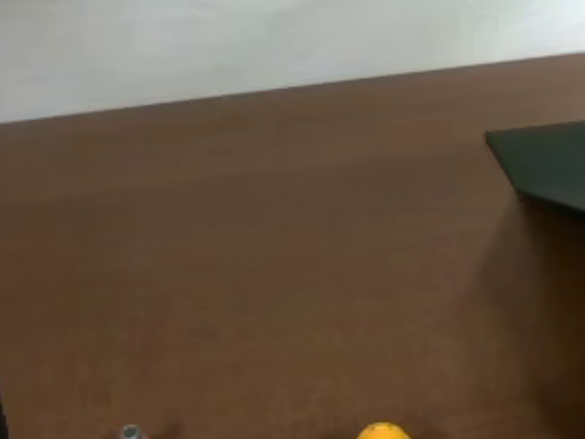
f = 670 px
The camera sees the spot at pixel x=62, y=250 at a depth of 45.3 cm.
Checking the spot at pixel x=231, y=233 against the spot at pixel x=557, y=95, the one with less depth is the spot at pixel x=231, y=233.
The distance of the spot at pixel x=62, y=250 from the spot at pixel x=410, y=312 is about 23.5 cm.
The Euclidean distance from the spot at pixel x=557, y=95 to the spot at pixel x=340, y=258 measures 28.0 cm.
Given the spot at pixel x=340, y=258 and the spot at pixel x=579, y=345, the farther one from the lens is the spot at pixel x=340, y=258.
